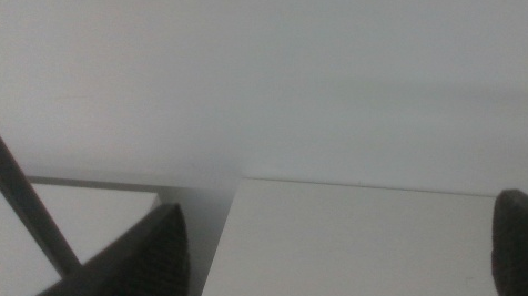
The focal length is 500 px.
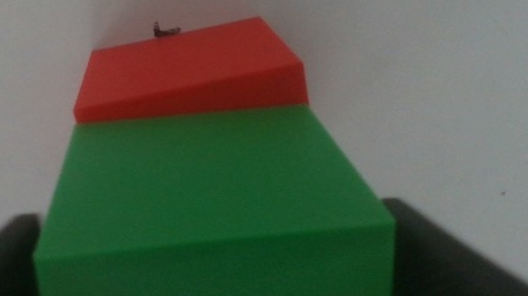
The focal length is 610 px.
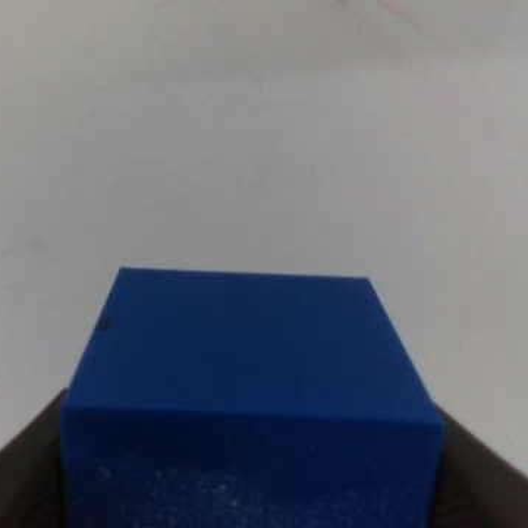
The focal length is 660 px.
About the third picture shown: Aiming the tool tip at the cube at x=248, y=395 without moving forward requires 1 mm right and 20 mm up.
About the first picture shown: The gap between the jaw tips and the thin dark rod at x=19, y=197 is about 329 mm.
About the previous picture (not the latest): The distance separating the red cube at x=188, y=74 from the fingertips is 38 mm.
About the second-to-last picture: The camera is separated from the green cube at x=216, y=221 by 92 mm.
